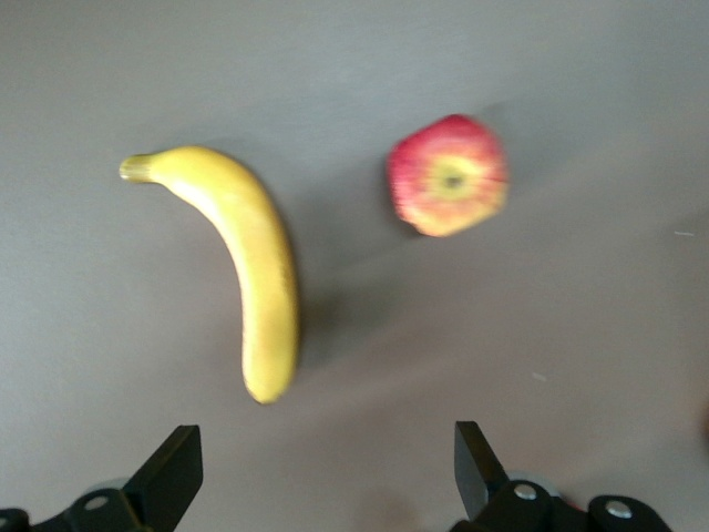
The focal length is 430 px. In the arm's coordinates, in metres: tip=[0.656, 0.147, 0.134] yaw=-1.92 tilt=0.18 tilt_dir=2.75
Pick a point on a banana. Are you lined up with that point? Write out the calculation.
Banana: pixel (248, 266)
Spot straight below the gripper: (345, 299)
Error right in the image ~ -0.061 m
Error up in the image ~ 0.034 m
Image right, in the arm's axes = (cos(yaw), sin(yaw)) = (cos(-1.92), sin(-1.92)) = (-0.342, -0.940)
Image up, in the arm's axes = (-sin(yaw), cos(yaw)) = (0.940, -0.342)
Move = error right * image right + error up * image up = -0.061 * (-0.342, -0.940) + 0.034 * (0.940, -0.342) = (0.053, 0.046) m
Target = tip + move = (0.656, 0.147) + (0.053, 0.046) = (0.709, 0.193) m
Distance to move = sqrt(0.053**2 + 0.046**2) = 0.070 m
Lined up (within 0.02 m)? 0.070 >= 0.02, so no
